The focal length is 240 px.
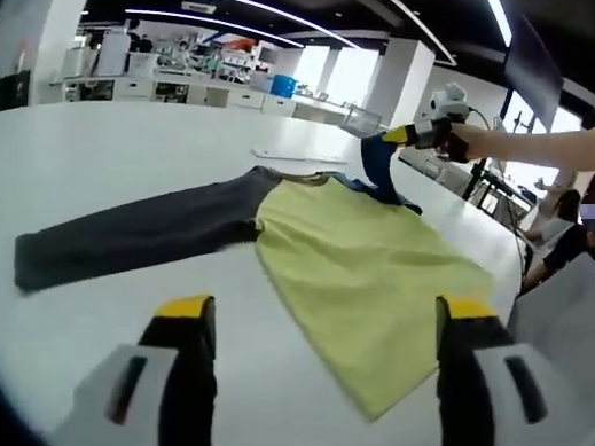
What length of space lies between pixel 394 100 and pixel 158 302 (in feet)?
15.947

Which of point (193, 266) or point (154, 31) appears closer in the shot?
point (193, 266)

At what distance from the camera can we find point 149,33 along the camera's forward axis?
12.580 feet

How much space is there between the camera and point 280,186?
424mm

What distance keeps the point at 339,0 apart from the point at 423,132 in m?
4.626

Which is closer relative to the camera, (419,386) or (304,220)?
(419,386)

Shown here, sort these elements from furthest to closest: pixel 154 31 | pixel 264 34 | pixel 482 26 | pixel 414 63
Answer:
pixel 264 34
pixel 154 31
pixel 414 63
pixel 482 26

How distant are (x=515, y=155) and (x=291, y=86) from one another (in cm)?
272.6

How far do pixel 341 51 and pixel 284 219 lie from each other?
6.844 metres

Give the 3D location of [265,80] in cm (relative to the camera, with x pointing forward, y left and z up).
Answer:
(262.5, 44.5, 175.5)

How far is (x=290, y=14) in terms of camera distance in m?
3.926

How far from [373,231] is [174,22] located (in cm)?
717.0

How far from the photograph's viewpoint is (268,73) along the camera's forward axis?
259.5cm

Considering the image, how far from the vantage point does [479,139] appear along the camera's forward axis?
33.7 centimetres

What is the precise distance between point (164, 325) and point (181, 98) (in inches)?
207.93

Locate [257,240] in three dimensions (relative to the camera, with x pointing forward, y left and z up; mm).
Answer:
(287, 48, -21)

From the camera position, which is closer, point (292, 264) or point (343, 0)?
point (292, 264)

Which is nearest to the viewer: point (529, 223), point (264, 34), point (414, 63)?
point (529, 223)

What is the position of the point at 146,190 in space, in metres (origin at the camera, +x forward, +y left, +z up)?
(0.300, 0.223, 0.040)

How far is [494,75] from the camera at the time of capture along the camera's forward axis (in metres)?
2.944

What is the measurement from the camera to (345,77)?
207.55 inches

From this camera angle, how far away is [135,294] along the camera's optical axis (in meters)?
0.172

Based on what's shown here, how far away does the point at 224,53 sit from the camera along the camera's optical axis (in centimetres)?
483.3
